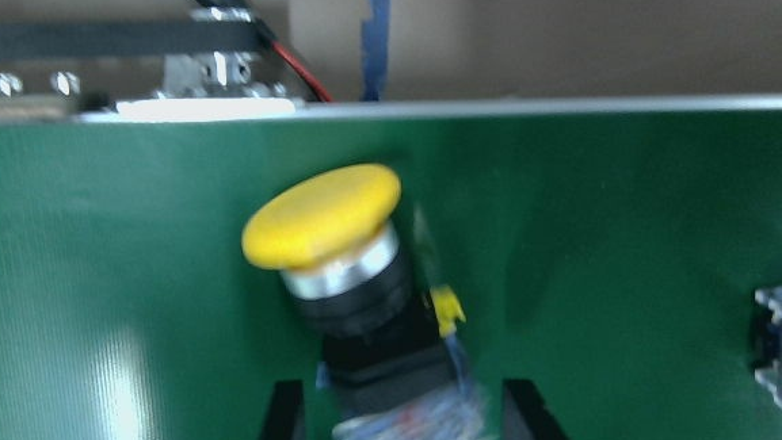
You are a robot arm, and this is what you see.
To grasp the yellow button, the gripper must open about 22 mm.
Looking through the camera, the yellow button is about 153 mm away.
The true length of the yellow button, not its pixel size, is 44 mm.
